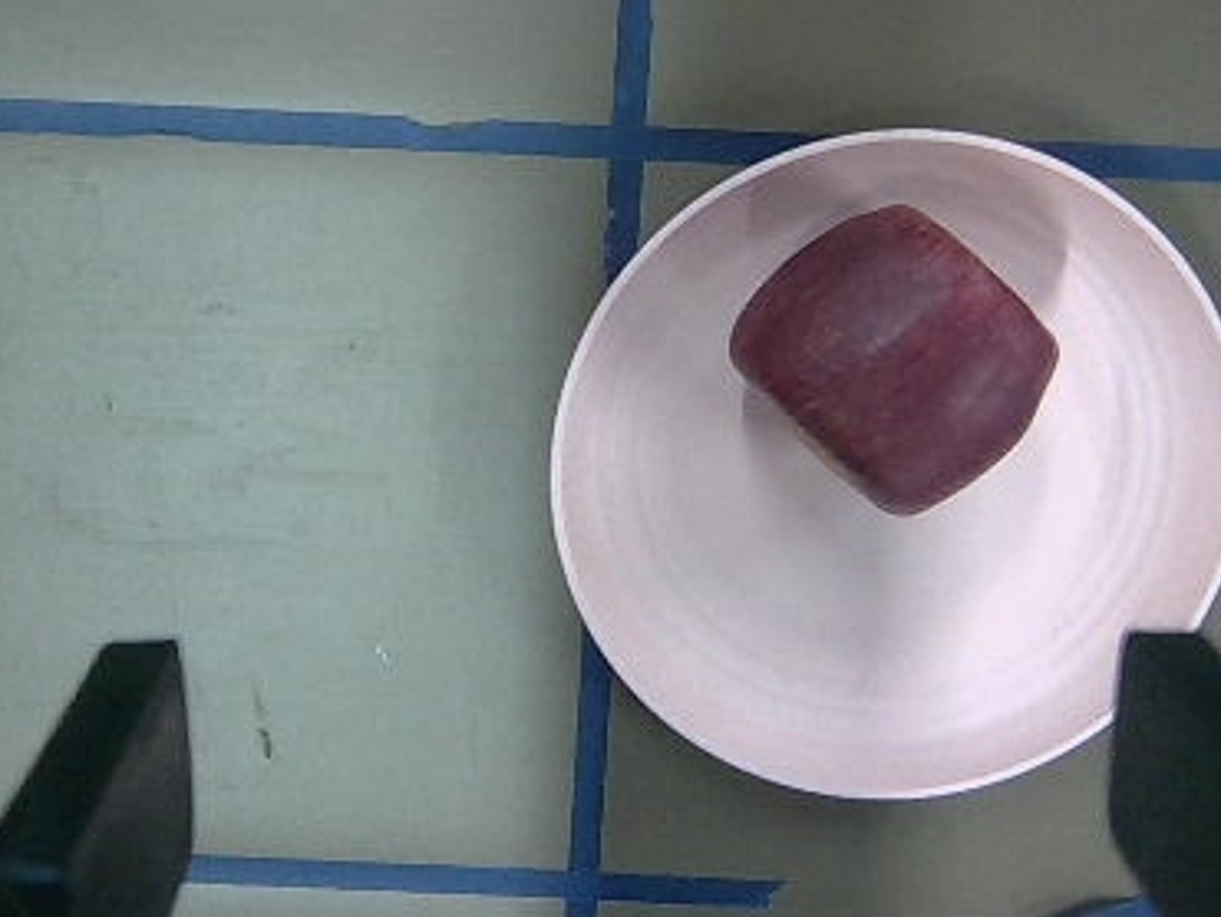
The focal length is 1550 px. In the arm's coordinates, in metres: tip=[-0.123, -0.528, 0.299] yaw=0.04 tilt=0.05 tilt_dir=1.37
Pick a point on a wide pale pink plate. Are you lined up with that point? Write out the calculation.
Wide pale pink plate: at (826, 641)
Where the gripper would land: (586, 271)
Error right in the picture ≈ 0.072 m
Error up in the picture ≈ -0.116 m
Picture right, in the arm's axes = (cos(yaw), sin(yaw)) = (cos(0.04), sin(0.04)) = (0.999, 0.040)
Picture up, in the arm's axes = (-sin(yaw), cos(yaw)) = (-0.040, 0.999)
Move = error right * picture right + error up * picture up = 0.072 * (0.999, 0.040) + (-0.116) * (-0.040, 0.999) = (0.077, -0.113) m
New position = tip + move = (-0.123, -0.528) + (0.077, -0.113) = (-0.046, -0.641) m
Length of the move = sqrt(0.077^2 + (-0.113)^2) = 0.137 m
Lined up (within 0.02 m)? 0.137 >= 0.02, so no
